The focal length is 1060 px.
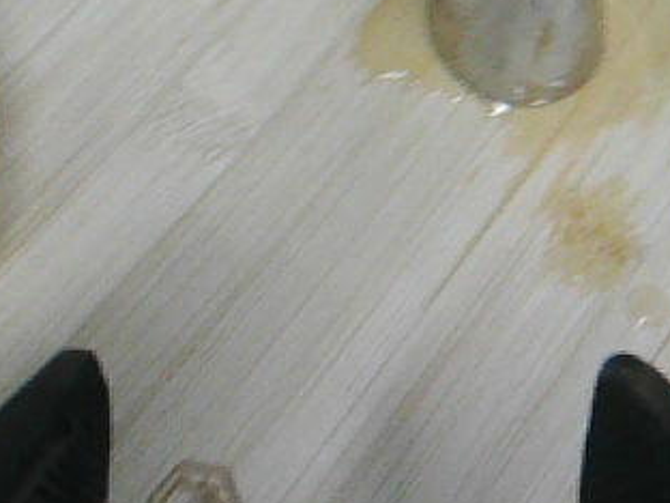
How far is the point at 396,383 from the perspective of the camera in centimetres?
21.1

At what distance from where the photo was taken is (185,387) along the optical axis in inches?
8.23

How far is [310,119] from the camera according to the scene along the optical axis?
8.90 inches

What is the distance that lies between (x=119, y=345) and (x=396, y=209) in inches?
2.43

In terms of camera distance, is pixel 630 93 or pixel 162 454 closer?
pixel 162 454

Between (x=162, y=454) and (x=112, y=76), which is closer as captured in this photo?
(x=162, y=454)

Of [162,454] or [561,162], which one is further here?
[561,162]

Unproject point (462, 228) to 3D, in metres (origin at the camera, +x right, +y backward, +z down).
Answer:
(0.027, -0.221, -0.005)

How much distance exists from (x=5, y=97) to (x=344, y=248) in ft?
0.257

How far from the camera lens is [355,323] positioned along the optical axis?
214 mm

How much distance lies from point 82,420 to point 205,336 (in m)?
0.107

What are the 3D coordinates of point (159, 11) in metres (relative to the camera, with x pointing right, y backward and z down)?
(-0.039, -0.231, -0.053)

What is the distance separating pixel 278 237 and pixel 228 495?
0.165 ft

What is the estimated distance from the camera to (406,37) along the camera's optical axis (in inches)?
9.18

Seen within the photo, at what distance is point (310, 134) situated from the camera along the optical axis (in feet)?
0.738

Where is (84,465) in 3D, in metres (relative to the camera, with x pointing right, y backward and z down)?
(-0.024, -0.107, 0.021)

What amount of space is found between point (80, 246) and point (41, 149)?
23mm

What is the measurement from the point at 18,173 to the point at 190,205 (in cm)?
3.6

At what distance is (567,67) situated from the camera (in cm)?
22.2

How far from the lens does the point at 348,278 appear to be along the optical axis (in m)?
0.217

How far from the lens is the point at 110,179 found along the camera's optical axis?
0.220 m
